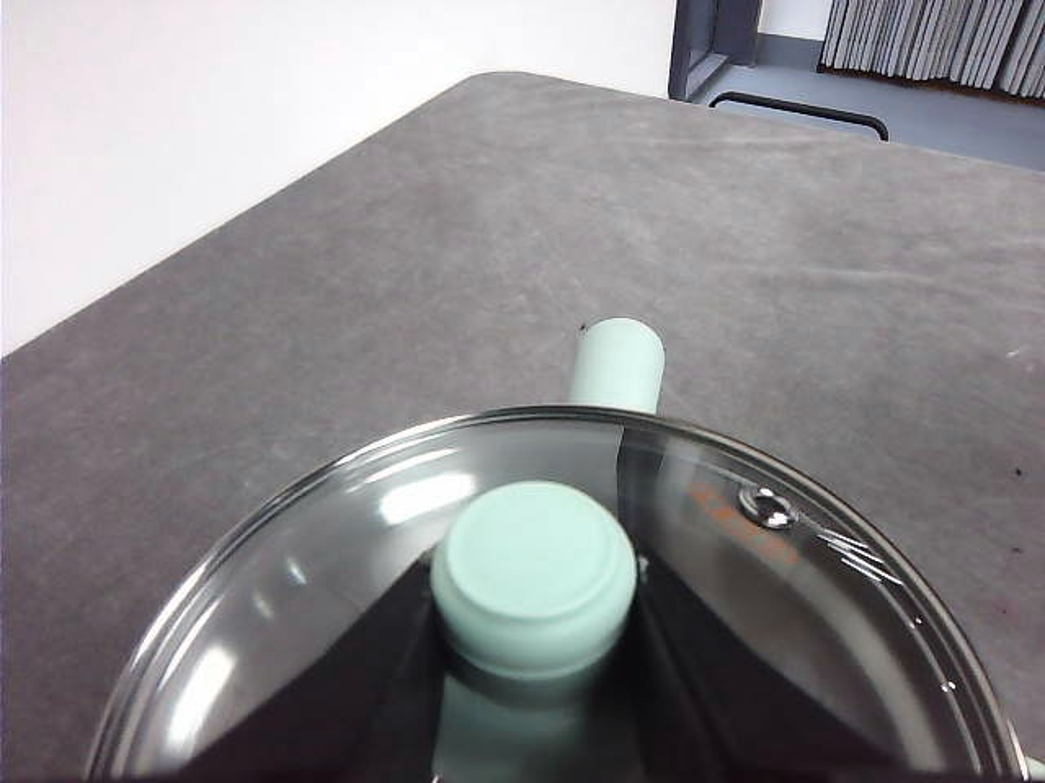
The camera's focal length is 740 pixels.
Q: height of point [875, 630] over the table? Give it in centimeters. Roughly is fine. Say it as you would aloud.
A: fourteen centimetres
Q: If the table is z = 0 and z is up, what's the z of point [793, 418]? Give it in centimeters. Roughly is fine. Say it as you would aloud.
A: zero centimetres
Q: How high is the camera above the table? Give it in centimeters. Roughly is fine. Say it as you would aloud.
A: twenty-eight centimetres
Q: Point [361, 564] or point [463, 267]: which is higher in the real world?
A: point [361, 564]
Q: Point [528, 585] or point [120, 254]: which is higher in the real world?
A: point [528, 585]
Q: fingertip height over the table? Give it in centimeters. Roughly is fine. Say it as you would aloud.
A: seventeen centimetres
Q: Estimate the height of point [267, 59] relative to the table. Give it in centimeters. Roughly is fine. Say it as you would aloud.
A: nine centimetres
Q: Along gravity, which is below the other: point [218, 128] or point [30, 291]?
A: point [30, 291]
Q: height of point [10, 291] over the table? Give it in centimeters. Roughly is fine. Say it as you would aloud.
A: three centimetres
